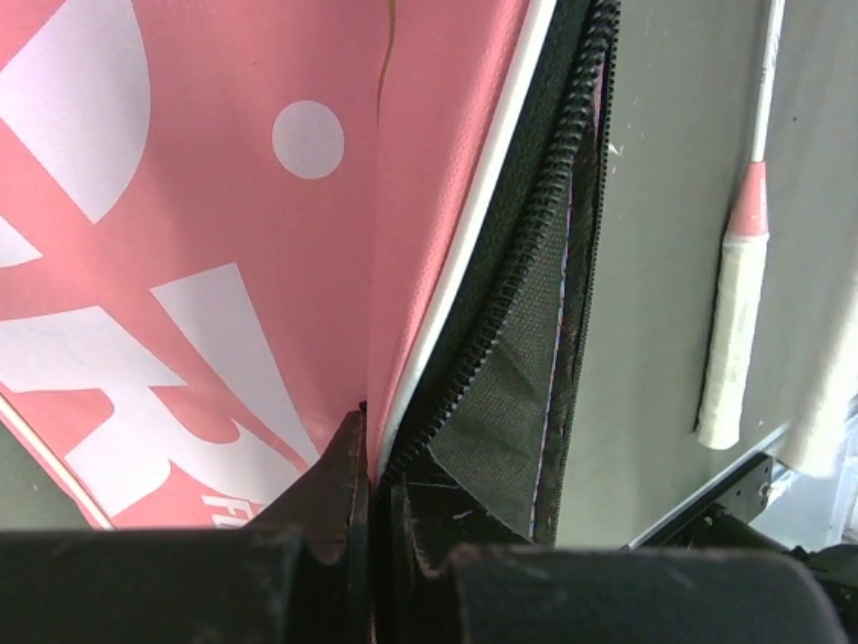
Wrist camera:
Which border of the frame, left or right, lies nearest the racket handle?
right
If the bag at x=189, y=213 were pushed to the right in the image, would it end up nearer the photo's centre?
yes
